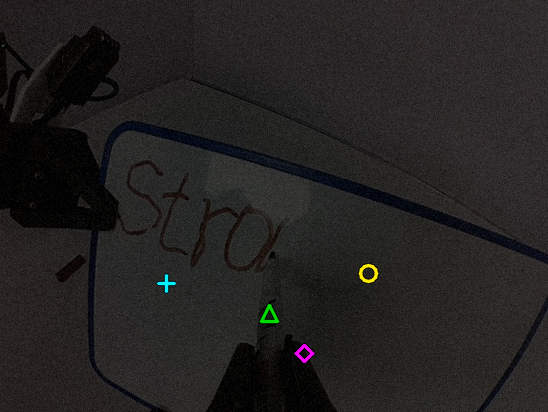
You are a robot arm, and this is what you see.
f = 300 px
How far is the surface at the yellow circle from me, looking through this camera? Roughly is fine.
5 inches.
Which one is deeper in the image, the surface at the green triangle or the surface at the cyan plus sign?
The surface at the cyan plus sign.
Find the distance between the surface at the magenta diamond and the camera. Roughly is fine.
3 inches.
